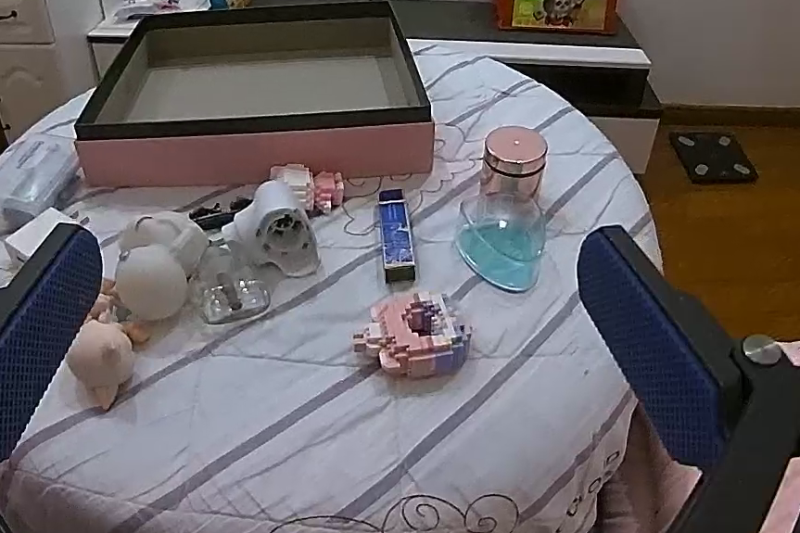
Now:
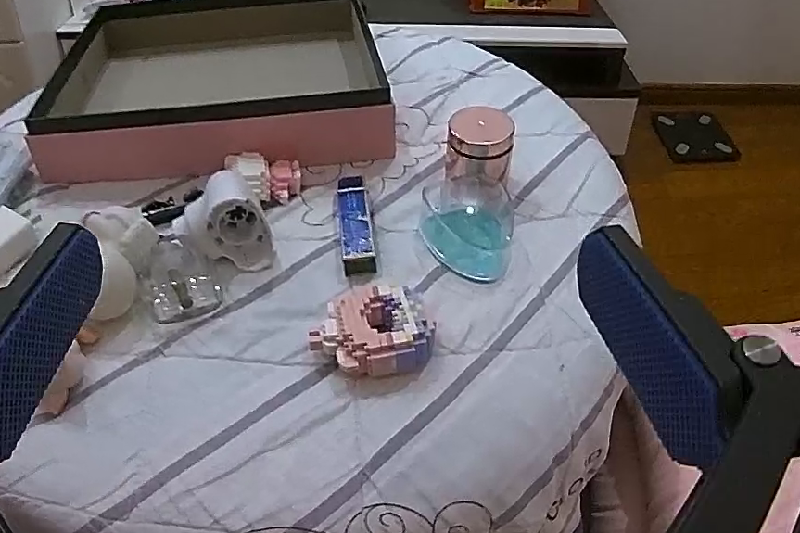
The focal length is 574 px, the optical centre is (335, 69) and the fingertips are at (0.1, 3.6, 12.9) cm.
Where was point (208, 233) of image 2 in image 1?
[256, 239]
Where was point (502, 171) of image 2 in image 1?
[535, 187]
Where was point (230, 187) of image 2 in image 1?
[279, 197]
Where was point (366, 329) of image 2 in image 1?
[407, 333]
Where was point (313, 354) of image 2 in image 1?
[357, 355]
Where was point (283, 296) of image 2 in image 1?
[327, 300]
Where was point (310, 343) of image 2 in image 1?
[353, 345]
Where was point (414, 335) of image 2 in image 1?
[453, 339]
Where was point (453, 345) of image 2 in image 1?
[487, 349]
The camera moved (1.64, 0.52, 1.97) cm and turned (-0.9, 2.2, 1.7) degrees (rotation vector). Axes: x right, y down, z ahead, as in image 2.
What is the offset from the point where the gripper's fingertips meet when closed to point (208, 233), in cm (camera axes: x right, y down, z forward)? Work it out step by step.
Match in image 1: (256, 239)
Lens distortion: too large to triangulate
Depth by eye ≈ 32.7 cm
Right of the camera ≈ -7.6 cm
Down from the camera ≈ 9.8 cm
Offset = (right, down, depth) - fingertips = (-7.6, 9.8, 32.7) - (0.1, 3.6, 12.9) = (-7.7, 6.2, 19.8) cm
Between the fingers? no
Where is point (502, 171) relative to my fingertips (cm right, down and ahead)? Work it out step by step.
Match in image 1: (535, 187)
Lens distortion: too large to triangulate
Depth by eye ≈ 36.9 cm
Right of the camera ≈ 11.2 cm
Down from the camera ≈ 6.8 cm
Offset = (right, down, depth) - fingertips = (11.2, 6.8, 36.9) - (0.1, 3.6, 12.9) = (11.1, 3.2, 24.0) cm
Between the fingers? no
